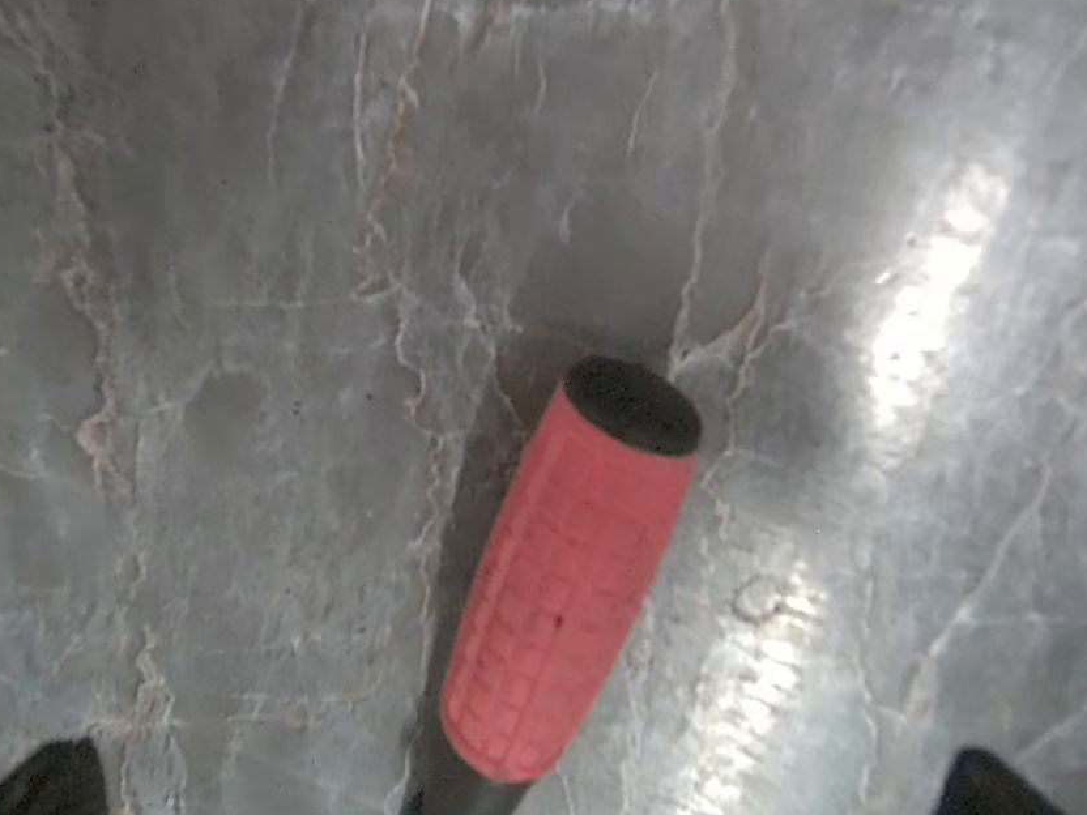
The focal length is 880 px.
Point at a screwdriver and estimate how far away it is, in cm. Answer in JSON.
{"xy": [593, 498], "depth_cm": 10.9}
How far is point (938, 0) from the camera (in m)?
0.112
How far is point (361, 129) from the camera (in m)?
0.124
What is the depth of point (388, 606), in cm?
14.1
